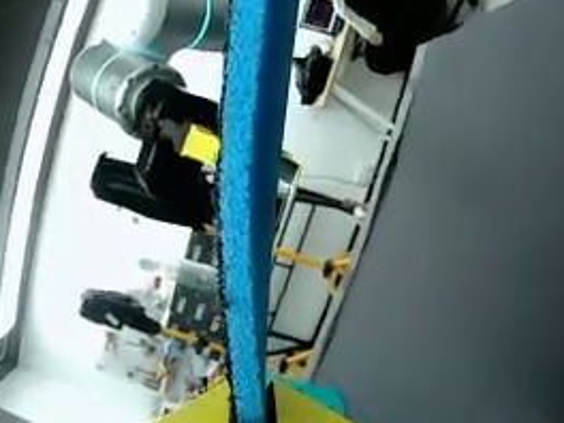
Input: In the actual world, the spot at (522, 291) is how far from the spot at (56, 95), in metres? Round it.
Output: 3.28
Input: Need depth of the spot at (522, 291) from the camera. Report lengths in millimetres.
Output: 391
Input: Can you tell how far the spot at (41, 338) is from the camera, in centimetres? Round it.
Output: 345
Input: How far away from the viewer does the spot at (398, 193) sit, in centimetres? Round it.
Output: 83
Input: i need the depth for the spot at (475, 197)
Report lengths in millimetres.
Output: 540
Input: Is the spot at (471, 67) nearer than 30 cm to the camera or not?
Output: no
